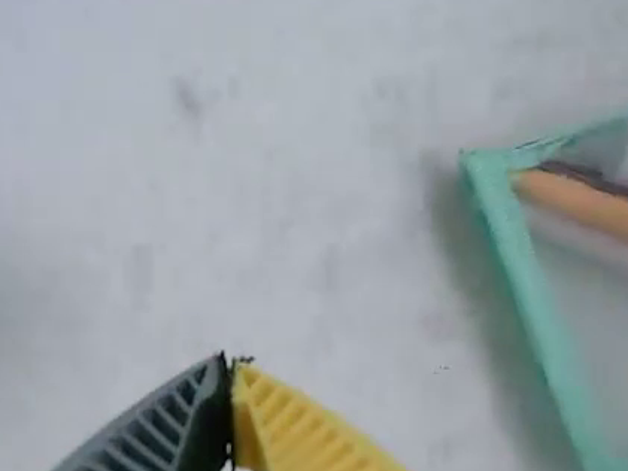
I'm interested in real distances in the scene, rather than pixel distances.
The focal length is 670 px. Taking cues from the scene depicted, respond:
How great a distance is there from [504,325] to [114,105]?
160 millimetres

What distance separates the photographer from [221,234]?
24.1 centimetres

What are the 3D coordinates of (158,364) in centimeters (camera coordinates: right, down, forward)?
(-5.5, 4.6, 23.6)

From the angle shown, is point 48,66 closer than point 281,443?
No

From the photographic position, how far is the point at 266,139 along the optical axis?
24.4 cm

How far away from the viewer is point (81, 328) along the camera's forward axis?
23.9 centimetres

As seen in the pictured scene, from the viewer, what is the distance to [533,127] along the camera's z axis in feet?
0.786

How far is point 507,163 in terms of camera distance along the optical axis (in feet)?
0.783

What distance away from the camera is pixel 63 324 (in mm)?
239

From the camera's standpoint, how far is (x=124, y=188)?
24.4 centimetres

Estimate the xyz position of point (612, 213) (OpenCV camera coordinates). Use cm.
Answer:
(10.0, -0.7, 23.4)

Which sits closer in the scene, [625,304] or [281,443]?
[281,443]

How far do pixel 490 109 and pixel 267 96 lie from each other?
0.078 m

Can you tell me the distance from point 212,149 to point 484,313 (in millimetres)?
112

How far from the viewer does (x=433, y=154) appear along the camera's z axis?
0.240 metres

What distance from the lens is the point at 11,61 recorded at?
0.252 m

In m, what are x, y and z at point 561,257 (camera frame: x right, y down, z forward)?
(0.084, 0.008, 0.234)

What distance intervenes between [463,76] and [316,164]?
2.33 inches

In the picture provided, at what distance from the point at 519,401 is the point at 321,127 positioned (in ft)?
0.382

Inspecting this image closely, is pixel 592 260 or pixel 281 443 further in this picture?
pixel 592 260
